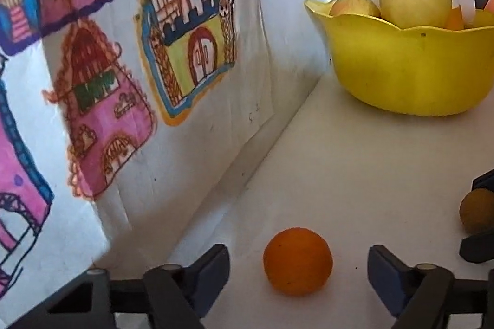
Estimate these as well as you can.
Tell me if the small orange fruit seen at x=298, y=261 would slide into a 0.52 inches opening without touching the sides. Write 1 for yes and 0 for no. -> 0
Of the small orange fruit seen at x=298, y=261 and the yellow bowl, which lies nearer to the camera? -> The small orange fruit
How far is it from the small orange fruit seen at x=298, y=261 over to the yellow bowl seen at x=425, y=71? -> 7.3 inches
